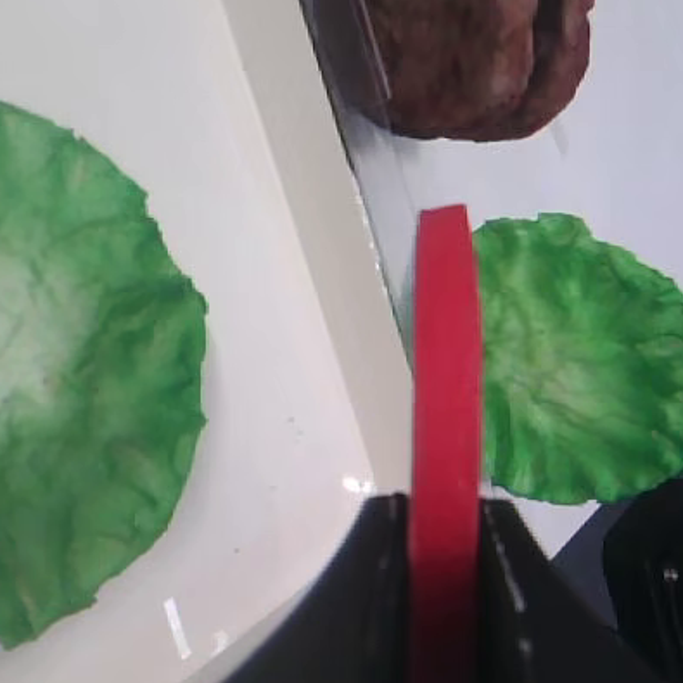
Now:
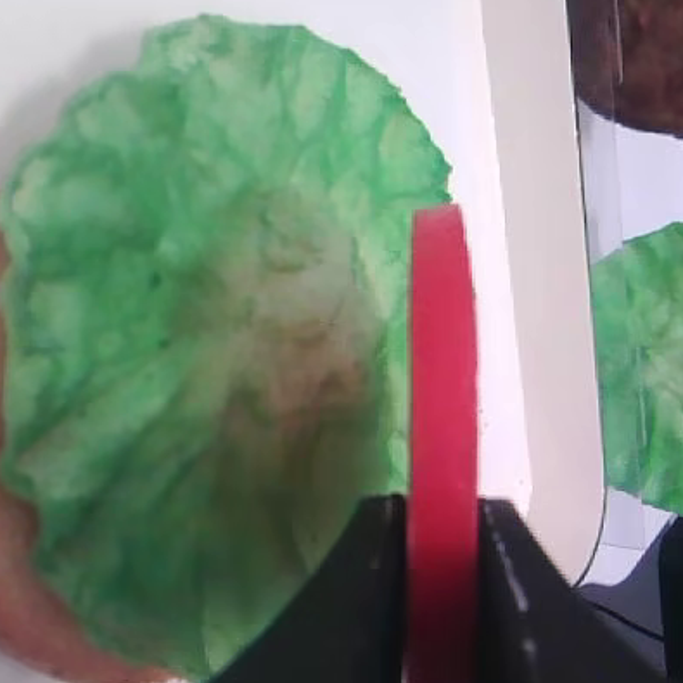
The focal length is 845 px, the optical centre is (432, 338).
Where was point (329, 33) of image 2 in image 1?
[35, 90]
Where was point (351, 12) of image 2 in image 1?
[63, 69]
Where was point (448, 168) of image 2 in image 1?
[144, 194]
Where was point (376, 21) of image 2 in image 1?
[96, 73]
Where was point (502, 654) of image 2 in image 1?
on the gripper
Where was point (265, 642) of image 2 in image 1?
on the gripper
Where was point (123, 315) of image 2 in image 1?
out of view
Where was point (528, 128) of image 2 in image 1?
[300, 151]
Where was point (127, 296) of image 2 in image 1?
out of view
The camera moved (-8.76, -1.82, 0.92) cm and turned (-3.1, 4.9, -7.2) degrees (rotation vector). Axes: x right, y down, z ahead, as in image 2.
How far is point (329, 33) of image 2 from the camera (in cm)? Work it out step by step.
In image 1: (35, 90)
Lens distortion: small
Without the rotation = (35, 90) rotated by (3.1, -4.9, 7.2) degrees = (-26, -29)
Shift in x = -26 - 329 = -355 px
Pixels from centre = -26 - 432 = -458 px
Depth = (focal length · move right - pixels from centre · move ahead) / shift = (845 · (-8.76) - (-458) · 0.92) / (-355) = (-7402.2 - (-421.36)) / (-355) = -6980.84 / (-355) = 19.7 cm
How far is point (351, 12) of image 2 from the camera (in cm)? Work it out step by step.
In image 1: (63, 69)
Lens distortion: small
Without the rotation = (63, 69) rotated by (3.1, -4.9, 7.2) degrees = (7, -47)
Shift in x = 7 - 351 = -344 px
Pixels from centre = 7 - 432 = -425 px
Depth = (focal length · move right - pixels from centre · move ahead) / shift = (845 · (-8.76) - (-425) · 0.92) / (-344) = (-7402.2 - (-391)) / (-344) = -7011.2 / (-344) = 20.4 cm
